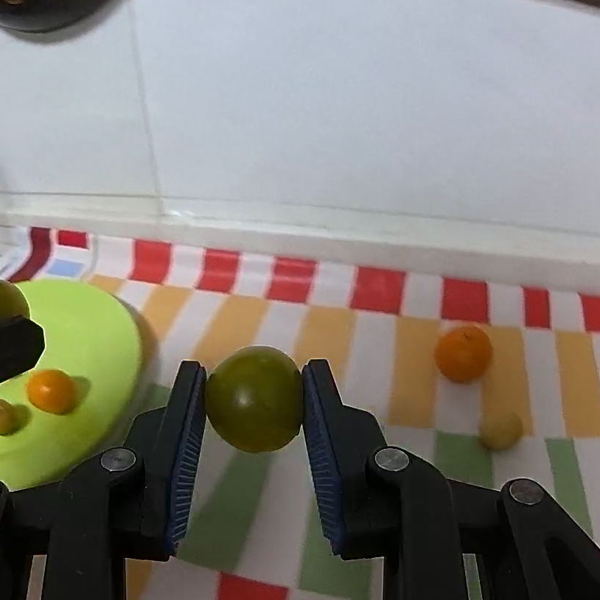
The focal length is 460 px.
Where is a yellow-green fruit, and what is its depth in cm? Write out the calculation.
Pixel: (256, 388)
Endpoints: (253, 346), (253, 452)
Apparent size = 452 − 346 = 106 px
Actual size ≈ 2.9 cm
Depth = focal length × actual size / apparent size = 460 × 2.9 / 106 = 12.6 cm
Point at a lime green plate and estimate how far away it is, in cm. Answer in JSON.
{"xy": [92, 338], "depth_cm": 33.3}
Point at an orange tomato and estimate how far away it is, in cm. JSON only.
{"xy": [465, 349], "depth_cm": 27.7}
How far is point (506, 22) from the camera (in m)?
0.256
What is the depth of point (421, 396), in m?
0.283
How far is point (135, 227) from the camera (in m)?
0.427
